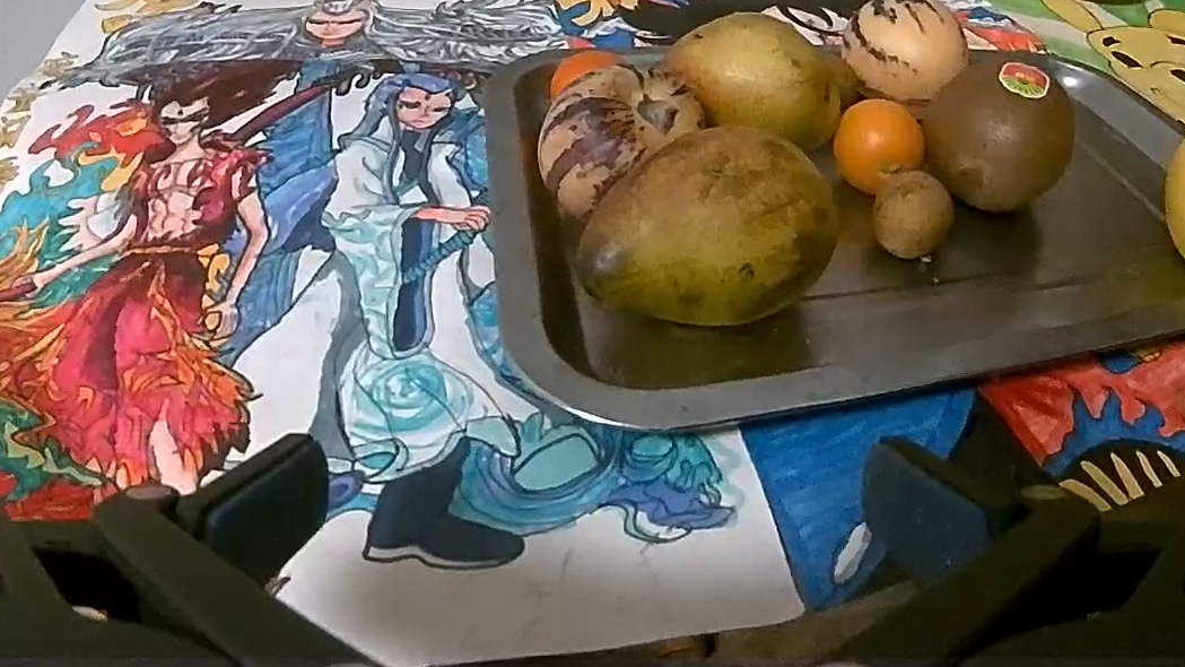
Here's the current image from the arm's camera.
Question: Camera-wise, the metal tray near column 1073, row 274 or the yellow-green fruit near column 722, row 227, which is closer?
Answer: the yellow-green fruit

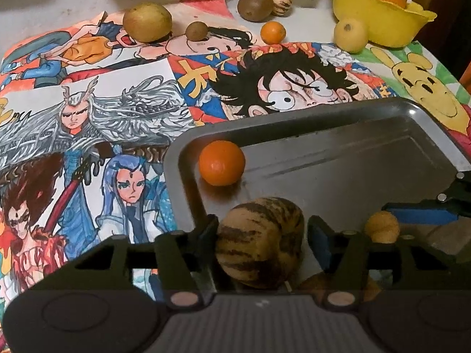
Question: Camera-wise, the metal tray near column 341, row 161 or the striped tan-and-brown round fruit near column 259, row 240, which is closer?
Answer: the striped tan-and-brown round fruit

